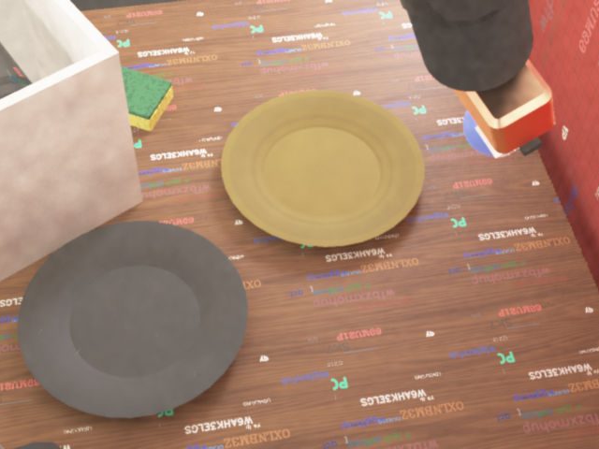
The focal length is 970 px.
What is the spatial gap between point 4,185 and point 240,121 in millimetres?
304

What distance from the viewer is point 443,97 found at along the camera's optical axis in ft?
3.80

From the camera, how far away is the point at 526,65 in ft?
1.77

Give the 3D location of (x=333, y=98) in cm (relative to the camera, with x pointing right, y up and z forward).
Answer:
(4.0, 14.7, 113.2)

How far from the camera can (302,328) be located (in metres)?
0.96

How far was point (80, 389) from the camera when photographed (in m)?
0.90

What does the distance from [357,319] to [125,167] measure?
283 millimetres

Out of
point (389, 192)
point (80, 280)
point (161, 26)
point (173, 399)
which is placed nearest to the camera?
point (173, 399)

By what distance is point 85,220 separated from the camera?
3.313 ft

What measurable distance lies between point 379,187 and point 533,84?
0.54m

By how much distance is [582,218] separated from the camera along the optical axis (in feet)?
3.54

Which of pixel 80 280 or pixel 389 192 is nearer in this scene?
pixel 80 280

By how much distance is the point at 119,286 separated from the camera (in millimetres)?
982

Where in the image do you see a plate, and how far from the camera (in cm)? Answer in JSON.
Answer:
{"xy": [132, 319], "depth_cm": 96.0}

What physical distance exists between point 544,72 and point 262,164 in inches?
13.69

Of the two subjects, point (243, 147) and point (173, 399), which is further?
point (243, 147)

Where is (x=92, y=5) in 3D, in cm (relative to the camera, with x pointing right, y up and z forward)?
(-48.4, 51.2, 225.9)

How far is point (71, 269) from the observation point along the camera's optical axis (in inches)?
38.72
